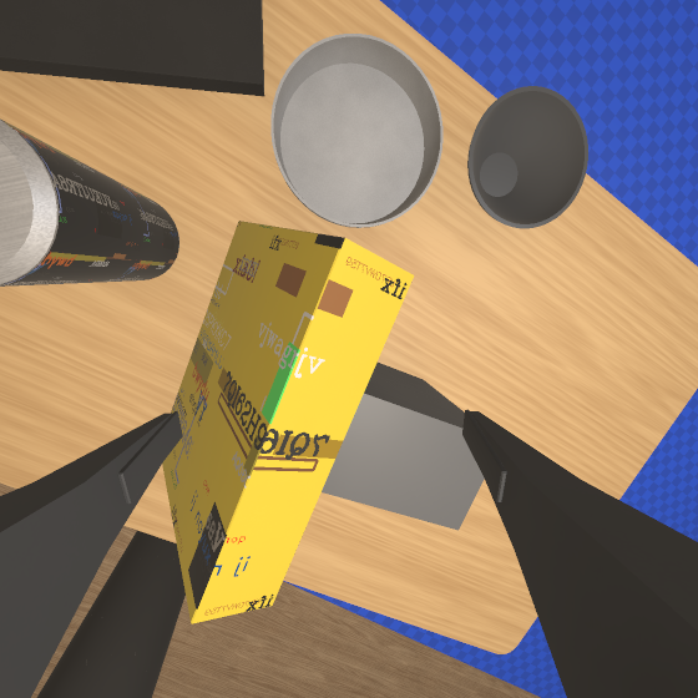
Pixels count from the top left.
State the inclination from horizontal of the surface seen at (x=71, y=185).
90°.

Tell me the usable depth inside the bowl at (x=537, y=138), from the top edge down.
35 mm.

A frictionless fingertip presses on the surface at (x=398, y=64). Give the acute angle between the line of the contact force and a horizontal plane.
8°.

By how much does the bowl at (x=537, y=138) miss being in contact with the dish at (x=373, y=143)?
16 mm.

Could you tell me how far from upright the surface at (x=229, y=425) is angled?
24°.

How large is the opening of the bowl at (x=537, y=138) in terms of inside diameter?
77 mm.

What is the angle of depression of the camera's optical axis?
75°.

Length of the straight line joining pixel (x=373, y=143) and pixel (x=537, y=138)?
113 mm.

